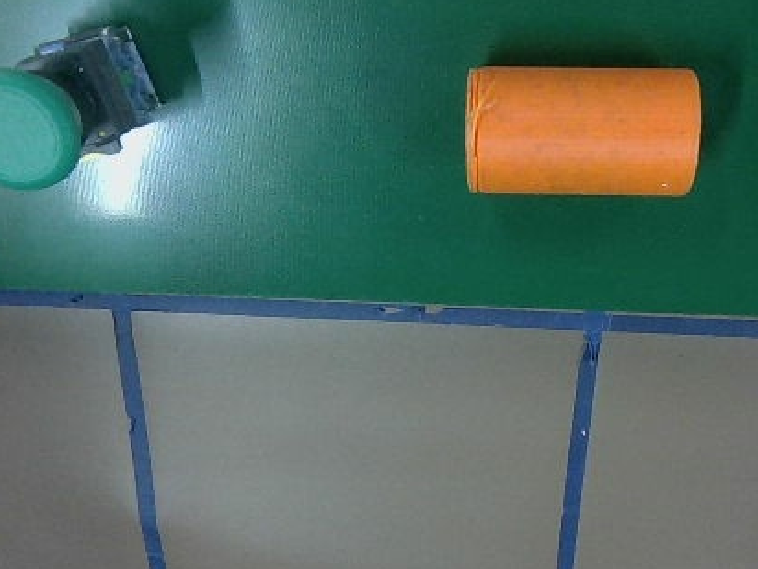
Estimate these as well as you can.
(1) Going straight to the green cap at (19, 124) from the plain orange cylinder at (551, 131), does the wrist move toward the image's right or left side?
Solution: Left
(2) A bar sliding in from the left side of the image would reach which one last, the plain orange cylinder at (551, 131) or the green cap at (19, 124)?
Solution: The plain orange cylinder
